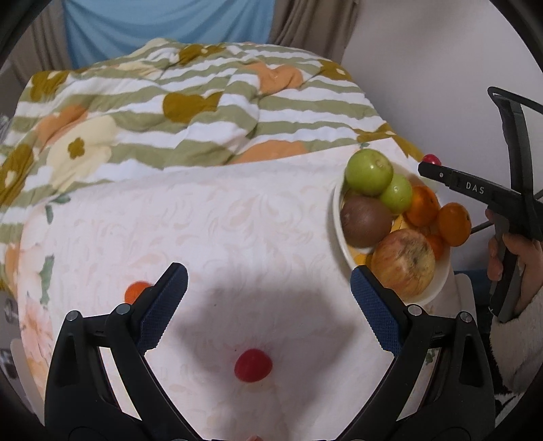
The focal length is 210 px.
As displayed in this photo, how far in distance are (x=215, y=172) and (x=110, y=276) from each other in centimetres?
17.6

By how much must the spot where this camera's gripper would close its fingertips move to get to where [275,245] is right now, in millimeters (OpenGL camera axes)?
(6, -4, -82)

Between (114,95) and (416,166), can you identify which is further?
(114,95)

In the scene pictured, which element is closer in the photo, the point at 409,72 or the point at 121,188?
the point at 121,188

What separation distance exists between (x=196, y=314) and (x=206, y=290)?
2.5 centimetres

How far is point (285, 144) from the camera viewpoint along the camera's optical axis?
1.578 ft

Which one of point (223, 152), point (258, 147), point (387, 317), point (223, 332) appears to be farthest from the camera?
point (258, 147)

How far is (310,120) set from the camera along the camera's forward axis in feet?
1.964

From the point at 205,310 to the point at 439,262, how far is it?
0.970ft

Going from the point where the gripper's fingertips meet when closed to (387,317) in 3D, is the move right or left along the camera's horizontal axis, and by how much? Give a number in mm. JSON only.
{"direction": "right", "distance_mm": 48}

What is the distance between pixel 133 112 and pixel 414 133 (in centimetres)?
103.8

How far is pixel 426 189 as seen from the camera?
0.734ft

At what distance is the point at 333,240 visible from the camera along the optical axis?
0.738 ft

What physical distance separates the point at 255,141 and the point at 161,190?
34.5cm

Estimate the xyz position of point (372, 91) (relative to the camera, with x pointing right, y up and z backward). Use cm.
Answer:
(52.6, 59.4, -85.8)

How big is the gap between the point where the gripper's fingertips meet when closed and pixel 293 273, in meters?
0.081

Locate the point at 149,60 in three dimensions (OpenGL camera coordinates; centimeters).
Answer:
(-52.4, 63.8, -62.6)

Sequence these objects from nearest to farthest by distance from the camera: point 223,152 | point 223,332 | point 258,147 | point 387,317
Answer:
point 387,317 → point 223,332 → point 223,152 → point 258,147

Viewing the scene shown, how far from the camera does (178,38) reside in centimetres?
85.3

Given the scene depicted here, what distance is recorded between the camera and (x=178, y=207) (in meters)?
0.213

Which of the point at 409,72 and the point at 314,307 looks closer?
the point at 314,307

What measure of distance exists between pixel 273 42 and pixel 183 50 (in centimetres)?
59.3

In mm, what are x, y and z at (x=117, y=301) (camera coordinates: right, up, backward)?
(-154, -95, -154)

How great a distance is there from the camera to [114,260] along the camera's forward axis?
0.172 metres

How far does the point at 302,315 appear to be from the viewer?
0.599 ft

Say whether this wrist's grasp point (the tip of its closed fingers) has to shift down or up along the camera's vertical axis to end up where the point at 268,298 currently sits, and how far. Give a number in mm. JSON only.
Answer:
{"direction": "down", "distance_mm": 51}

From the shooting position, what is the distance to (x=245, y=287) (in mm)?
188
